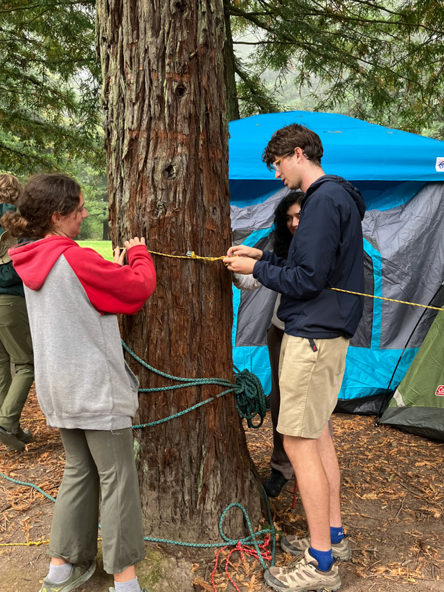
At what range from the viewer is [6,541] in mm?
2618

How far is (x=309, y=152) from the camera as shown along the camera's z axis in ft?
7.70

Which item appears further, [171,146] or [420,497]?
[420,497]

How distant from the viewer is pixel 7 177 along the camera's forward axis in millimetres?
3733

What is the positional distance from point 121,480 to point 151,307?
0.72 meters

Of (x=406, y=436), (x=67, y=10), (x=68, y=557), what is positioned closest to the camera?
(x=68, y=557)

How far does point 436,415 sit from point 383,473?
0.85 meters

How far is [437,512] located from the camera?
3064mm

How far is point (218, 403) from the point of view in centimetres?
250

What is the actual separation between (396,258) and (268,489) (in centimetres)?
256

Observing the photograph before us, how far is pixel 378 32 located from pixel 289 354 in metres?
5.99

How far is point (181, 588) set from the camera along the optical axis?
2.23m

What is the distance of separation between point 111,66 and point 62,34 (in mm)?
4613

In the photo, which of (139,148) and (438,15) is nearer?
(139,148)

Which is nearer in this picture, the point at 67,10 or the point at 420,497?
the point at 420,497

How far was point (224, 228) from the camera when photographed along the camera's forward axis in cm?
249

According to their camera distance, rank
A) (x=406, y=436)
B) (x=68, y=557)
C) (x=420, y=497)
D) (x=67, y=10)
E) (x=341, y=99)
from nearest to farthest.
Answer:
(x=68, y=557) → (x=420, y=497) → (x=406, y=436) → (x=67, y=10) → (x=341, y=99)

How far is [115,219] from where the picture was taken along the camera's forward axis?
95.5 inches

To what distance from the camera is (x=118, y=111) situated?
2.36 metres

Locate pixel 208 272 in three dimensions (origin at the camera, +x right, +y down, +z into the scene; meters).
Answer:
(-0.06, -0.10, 2.43)

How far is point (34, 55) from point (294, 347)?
711 centimetres

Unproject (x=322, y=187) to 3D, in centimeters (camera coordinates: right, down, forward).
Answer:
(40, -44, 221)

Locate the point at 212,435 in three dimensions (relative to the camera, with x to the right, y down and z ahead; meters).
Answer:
(-0.04, 0.63, 2.48)
